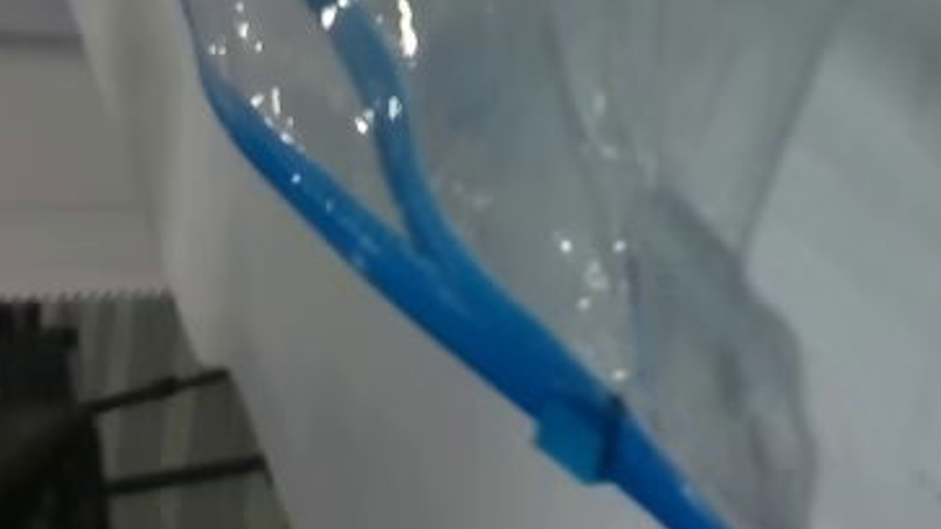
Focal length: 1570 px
In this image, how far are the gripper's fingertips from the slider at [576, 442]?
A. 28.5 cm B. 2.7 cm C. 5.9 cm D. 13.0 cm
C.
